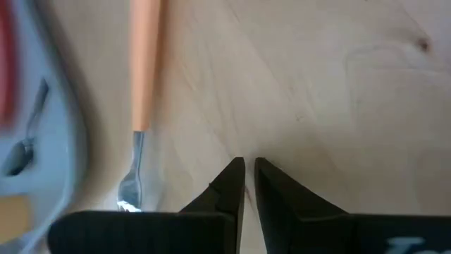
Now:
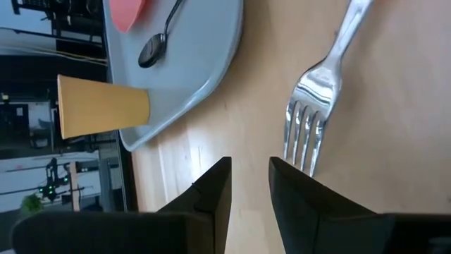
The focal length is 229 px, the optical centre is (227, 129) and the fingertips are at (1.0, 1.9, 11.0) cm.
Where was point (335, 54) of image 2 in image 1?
[135, 169]
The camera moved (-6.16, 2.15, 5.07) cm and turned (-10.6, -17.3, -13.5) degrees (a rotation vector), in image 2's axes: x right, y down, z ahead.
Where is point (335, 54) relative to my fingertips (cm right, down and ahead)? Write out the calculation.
In image 1: (135, 169)
Lens distortion: small
Corrected for the turn = (135, 169) rotated by (10.6, 17.3, 13.5) degrees = (207, 112)
Shift in x = 207 - 335 = -128 px
Pixels from centre = 207 - 227 = -20 px
Depth = (focal length × move right - pixels from centre × move ahead) / shift = (229 × (-6.16) - (-20) × 5.07) / (-128) = (-1410.64 - (-101.4)) / (-128) = -1309.24 / (-128) = 10.2 cm
Right of the camera = (x - centre x) × depth / focal length = (335 - 227) × 10.2 / 229 = 4.8 cm
Down from the camera = (y - centre y) × depth / focal length = (54 - 129) × 10.2 / 229 = -3.3 cm
From the fingertips = (right, down, depth) - fingertips = (4.8, -3.3, 10.2) - (1.0, 1.9, 11.0) = (3.8, -5.2, -0.8) cm
Is that point where the fingertips would close? no
